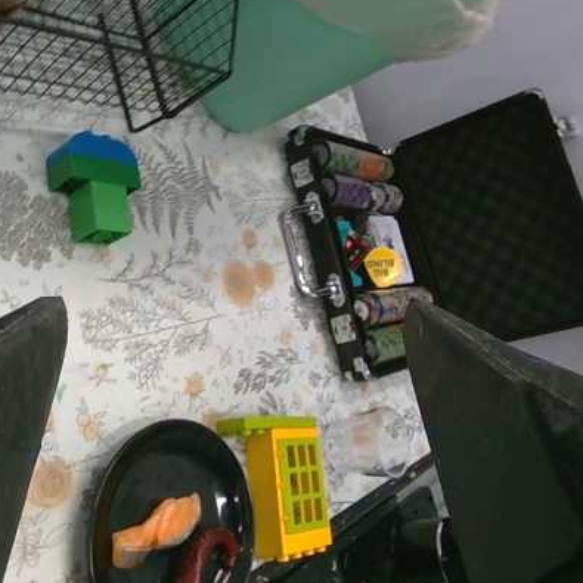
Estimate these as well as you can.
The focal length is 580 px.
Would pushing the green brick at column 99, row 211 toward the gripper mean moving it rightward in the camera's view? yes
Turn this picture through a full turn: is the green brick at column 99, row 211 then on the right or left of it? left
